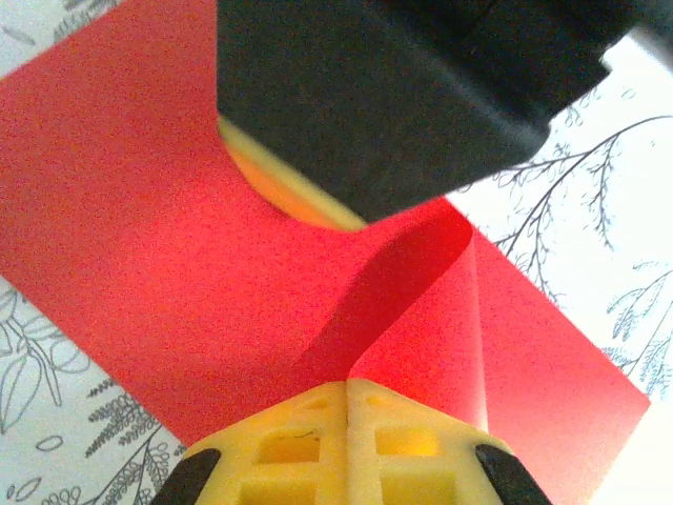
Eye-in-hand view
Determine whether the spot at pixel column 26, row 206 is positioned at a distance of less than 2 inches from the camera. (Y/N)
N.
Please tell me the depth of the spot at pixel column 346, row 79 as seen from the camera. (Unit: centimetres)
The depth is 6.4 centimetres.
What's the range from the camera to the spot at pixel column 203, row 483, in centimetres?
Roughly 5.7 centimetres from the viewpoint.
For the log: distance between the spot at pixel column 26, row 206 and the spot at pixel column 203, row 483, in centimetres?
Close to 9.0 centimetres.
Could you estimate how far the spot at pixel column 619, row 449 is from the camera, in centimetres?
It's about 12.2 centimetres away.
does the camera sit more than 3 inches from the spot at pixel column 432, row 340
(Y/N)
Y.
